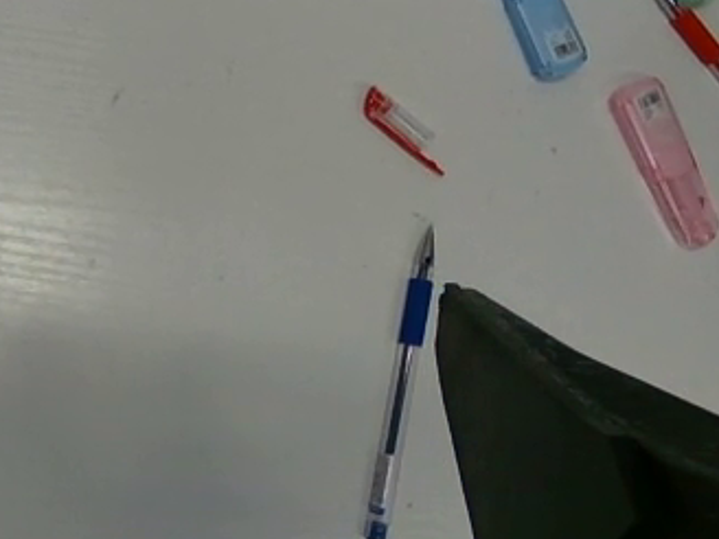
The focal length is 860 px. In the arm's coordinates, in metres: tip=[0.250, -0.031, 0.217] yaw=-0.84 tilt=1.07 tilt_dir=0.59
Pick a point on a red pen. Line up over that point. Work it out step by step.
Red pen: at (687, 25)
Going straight down, the gripper lands at: (93, 327)
Gap right in the picture ~ 0.286 m
Gap up in the picture ~ 0.151 m
Picture right, in the arm's axes = (cos(yaw), sin(yaw)) = (cos(-0.84), sin(-0.84)) = (0.667, -0.745)
Picture up, in the arm's axes = (-sin(yaw), cos(yaw)) = (0.745, 0.667)
Move = gap right * picture right + gap up * picture up = 0.286 * (0.667, -0.745) + 0.151 * (0.745, 0.667) = (0.303, -0.112) m
Target = tip + move = (0.250, -0.031) + (0.303, -0.112) = (0.553, -0.143) m
Length of the move = sqrt(0.303**2 + (-0.112)**2) = 0.323 m
Already lined up (within 0.02 m)? 0.323 >= 0.02, so no
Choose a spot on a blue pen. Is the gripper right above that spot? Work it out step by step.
Blue pen: at (419, 288)
Going straight down, the gripper lands at: (93, 327)
Gap right in the picture ~ 0.140 m
Gap up in the picture ~ 0.018 m
Picture right, in the arm's axes = (cos(yaw), sin(yaw)) = (cos(-0.84), sin(-0.84)) = (0.667, -0.745)
Picture up, in the arm's axes = (-sin(yaw), cos(yaw)) = (0.745, 0.667)
Move = gap right * picture right + gap up * picture up = 0.140 * (0.667, -0.745) + 0.018 * (0.745, 0.667) = (0.107, -0.092) m
Target = tip + move = (0.250, -0.031) + (0.107, -0.092) = (0.357, -0.123) m
Length of the move = sqrt(0.107**2 + (-0.092)**2) = 0.141 m
Lined up (within 0.02 m)? 0.141 >= 0.02, so no
